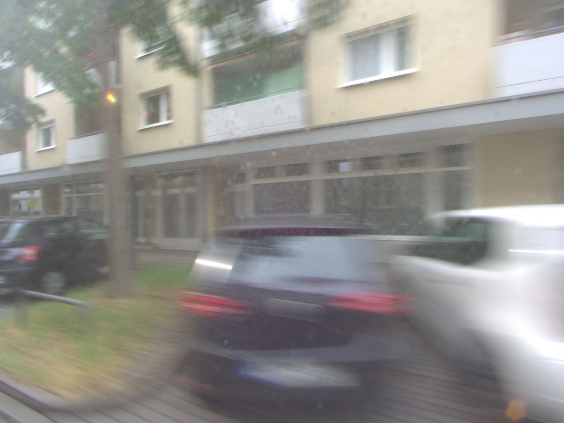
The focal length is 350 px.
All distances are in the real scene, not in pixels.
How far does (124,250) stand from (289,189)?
20.2ft

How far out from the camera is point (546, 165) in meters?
7.40

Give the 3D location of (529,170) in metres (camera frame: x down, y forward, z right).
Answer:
(-0.85, 7.54, 5.33)

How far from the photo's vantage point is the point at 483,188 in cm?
799

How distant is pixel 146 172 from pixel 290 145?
7563 mm

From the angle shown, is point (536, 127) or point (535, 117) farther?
point (536, 127)

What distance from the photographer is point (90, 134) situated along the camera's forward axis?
1530 cm

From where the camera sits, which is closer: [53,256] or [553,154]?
[53,256]

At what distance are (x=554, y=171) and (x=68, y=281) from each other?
33.8 feet

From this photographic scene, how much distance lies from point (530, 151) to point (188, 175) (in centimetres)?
1174

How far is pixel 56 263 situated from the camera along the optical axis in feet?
21.4

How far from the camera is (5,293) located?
21.9 feet

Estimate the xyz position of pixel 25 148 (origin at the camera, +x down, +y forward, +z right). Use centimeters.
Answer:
(-379, 2141, -1595)

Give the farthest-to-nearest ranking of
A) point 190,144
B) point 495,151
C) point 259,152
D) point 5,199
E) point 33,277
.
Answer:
point 5,199 → point 190,144 → point 259,152 → point 495,151 → point 33,277

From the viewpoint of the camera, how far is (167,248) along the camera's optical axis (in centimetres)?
1327

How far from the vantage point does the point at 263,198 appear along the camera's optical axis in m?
11.1

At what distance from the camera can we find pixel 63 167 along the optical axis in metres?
14.3

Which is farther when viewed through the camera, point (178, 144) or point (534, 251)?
point (178, 144)

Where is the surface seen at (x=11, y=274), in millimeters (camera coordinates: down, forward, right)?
(1033, 5868, -4662)

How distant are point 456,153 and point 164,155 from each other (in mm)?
8463

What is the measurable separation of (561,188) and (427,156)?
2713mm

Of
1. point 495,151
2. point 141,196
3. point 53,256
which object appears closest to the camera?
point 53,256

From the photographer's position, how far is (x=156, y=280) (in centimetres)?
608
